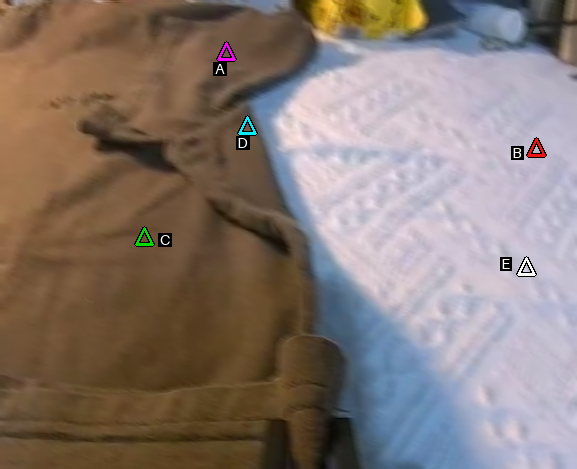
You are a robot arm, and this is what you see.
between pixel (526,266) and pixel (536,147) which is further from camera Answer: Pixel (536,147).
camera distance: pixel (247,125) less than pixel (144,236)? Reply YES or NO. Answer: NO.
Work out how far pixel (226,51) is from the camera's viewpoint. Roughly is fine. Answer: 15 inches.
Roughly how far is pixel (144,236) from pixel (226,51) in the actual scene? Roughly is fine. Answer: 8 inches.
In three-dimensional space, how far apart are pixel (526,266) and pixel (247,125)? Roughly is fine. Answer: 7 inches.
